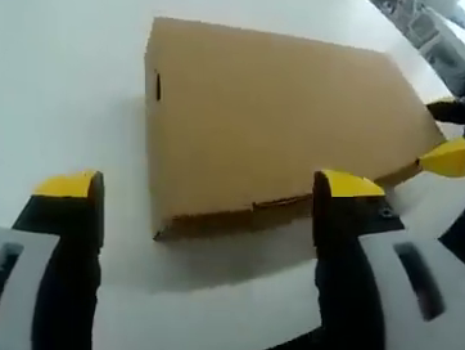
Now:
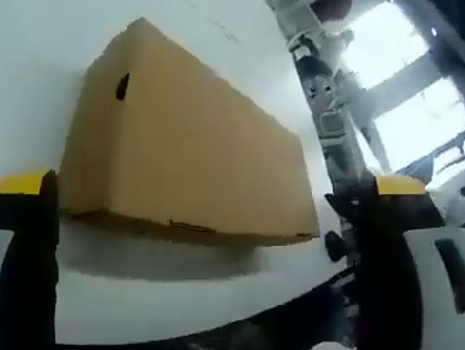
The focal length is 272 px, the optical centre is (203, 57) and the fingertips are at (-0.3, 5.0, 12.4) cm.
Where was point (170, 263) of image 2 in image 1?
[289, 247]
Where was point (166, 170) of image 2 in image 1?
[231, 150]
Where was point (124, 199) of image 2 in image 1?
[187, 199]
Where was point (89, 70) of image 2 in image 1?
[145, 89]
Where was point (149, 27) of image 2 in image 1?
[167, 21]
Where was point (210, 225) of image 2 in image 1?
[305, 191]
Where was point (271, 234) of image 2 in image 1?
[390, 171]
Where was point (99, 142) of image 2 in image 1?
[157, 151]
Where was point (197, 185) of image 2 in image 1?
[275, 153]
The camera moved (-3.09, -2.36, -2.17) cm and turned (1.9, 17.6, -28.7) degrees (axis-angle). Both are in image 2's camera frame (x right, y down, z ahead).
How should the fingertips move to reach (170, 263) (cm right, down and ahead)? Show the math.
Match in image 1: (289, 247)
Lens distortion: too large to triangulate
Depth by eye ~ 20.6 cm
Right of the camera ~ -3.2 cm
Down from the camera ~ 19.9 cm
From the fingertips = (right, down, depth) - fingertips = (-3.2, 19.9, 20.6) - (-0.3, 5.0, 12.4) = (-2.9, 14.9, 8.2) cm
Between the fingers? no
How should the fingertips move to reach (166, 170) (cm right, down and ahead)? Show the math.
Match in image 1: (231, 150)
Lens distortion: small
Without the rotation = (231, 150) rotated by (-1.9, -17.6, 28.7) degrees = (96, 145)
Shift in x = 96 - 166 = -70 px
Pixels from centre = 96 - 203 = -107 px
Depth = (focal length * move right - pixels from centre * move ahead) / shift = (272 * (-3.09) - (-107) * (-2.17)) / (-70) = (-840.48 - 232.19) / (-70) = -1072.67 / (-70) = 15.3 cm
Right of the camera ~ -2.2 cm
Down from the camera ~ 6.8 cm
From the fingertips = (right, down, depth) - fingertips = (-2.2, 6.8, 15.3) - (-0.3, 5.0, 12.4) = (-1.9, 1.8, 2.9) cm
Between the fingers? no
